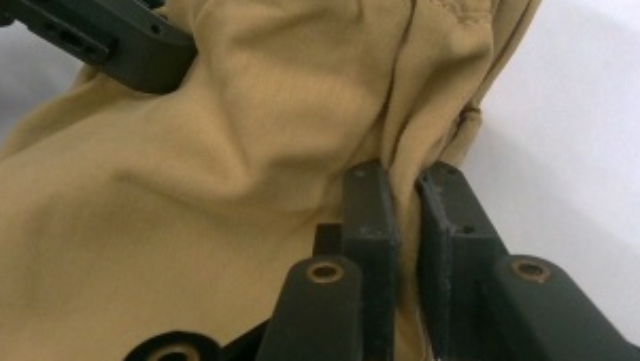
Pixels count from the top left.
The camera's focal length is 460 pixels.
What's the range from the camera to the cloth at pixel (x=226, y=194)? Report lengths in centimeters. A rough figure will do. About 11 cm
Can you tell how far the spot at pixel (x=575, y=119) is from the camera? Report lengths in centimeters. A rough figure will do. About 15 cm
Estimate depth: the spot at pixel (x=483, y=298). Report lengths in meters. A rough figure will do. About 0.07 m
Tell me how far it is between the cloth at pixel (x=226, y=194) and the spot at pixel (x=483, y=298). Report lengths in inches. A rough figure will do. About 2 in
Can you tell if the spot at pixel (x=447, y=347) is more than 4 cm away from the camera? Yes
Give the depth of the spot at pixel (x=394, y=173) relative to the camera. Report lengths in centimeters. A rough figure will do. About 10 cm
